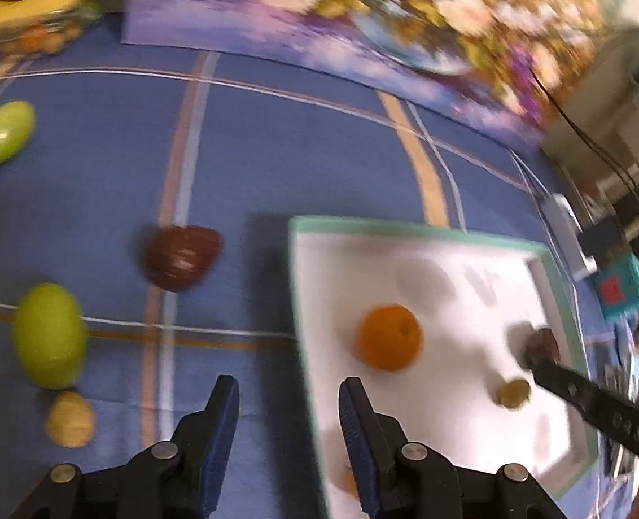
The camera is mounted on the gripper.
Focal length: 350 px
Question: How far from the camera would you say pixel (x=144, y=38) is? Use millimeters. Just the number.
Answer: 269

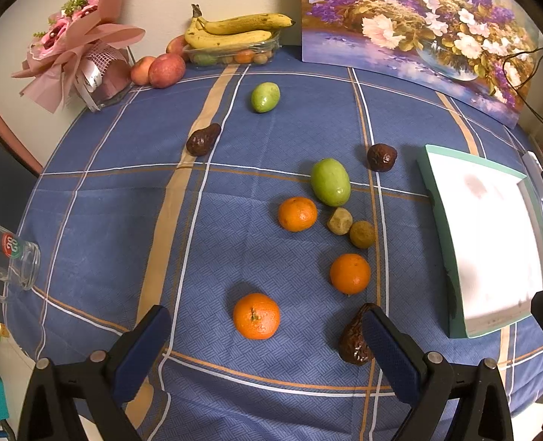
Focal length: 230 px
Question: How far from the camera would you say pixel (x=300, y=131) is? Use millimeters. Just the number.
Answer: 276

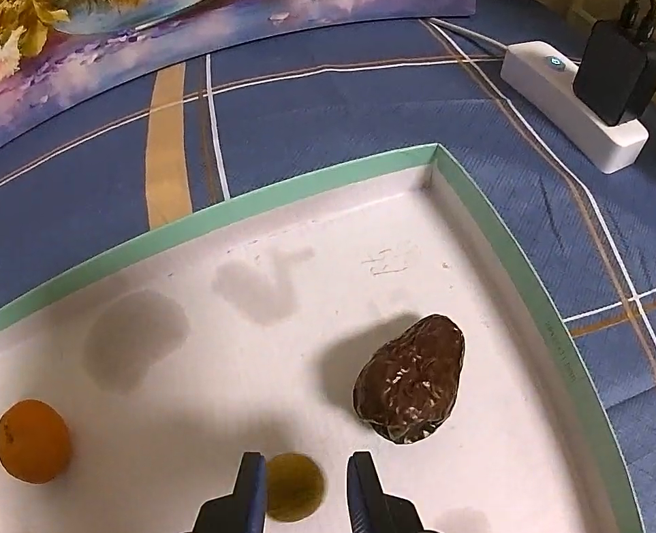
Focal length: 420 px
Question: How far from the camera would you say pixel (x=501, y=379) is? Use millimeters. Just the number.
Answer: 162

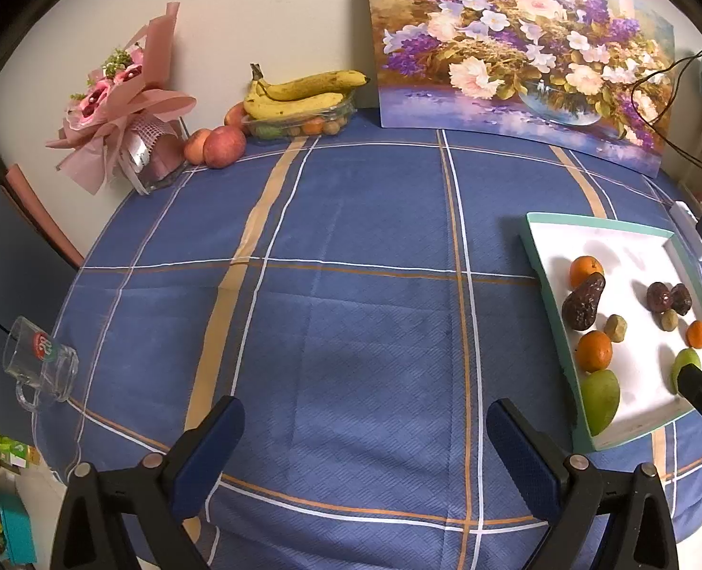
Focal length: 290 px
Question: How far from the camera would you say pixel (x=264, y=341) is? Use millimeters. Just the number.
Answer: 239

